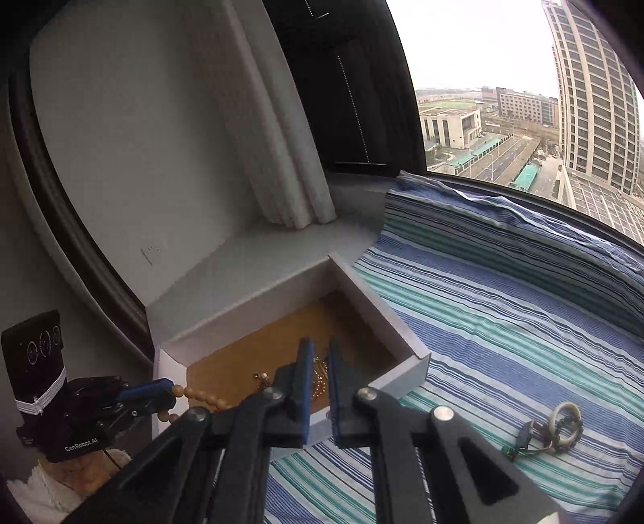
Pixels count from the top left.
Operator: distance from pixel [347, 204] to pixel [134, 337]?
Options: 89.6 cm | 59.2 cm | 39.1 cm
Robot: 89.6 cm
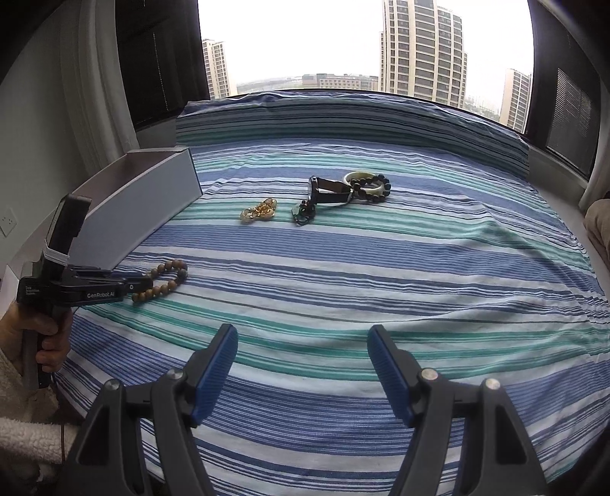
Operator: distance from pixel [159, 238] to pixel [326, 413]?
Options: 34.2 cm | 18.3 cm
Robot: 34.2 cm
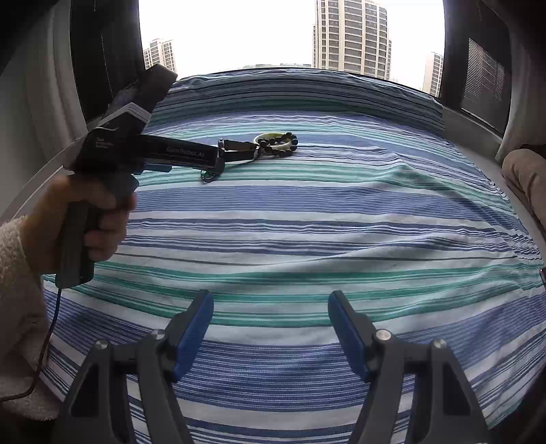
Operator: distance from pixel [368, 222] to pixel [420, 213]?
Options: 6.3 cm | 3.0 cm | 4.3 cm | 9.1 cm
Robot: 9.1 cm
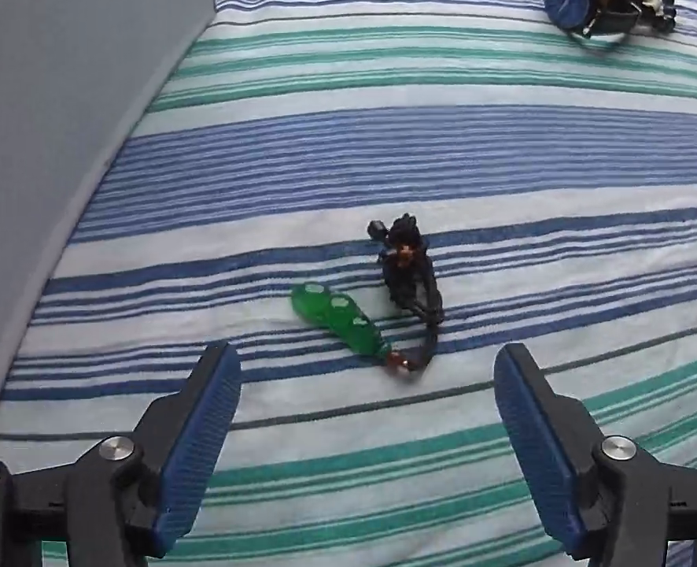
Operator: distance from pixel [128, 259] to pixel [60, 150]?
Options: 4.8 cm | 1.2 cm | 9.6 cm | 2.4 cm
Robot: 4.8 cm
